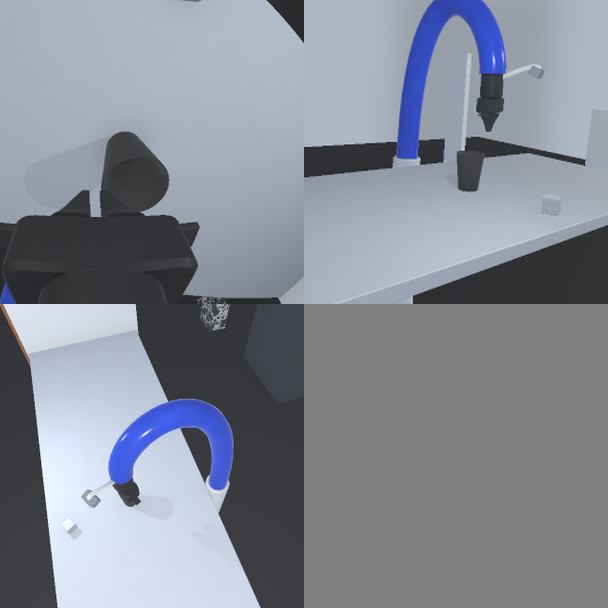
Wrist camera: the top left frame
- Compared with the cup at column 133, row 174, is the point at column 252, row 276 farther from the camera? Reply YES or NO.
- YES
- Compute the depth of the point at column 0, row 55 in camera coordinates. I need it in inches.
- Its depth is about 9.2 inches.
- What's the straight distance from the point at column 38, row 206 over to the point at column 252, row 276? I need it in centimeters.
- 65.5 centimeters
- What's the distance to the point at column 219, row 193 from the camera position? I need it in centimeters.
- 41.9 centimeters from the camera.
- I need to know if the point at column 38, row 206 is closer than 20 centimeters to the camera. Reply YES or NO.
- NO
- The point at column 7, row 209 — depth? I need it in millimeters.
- About 333 millimeters from the camera.
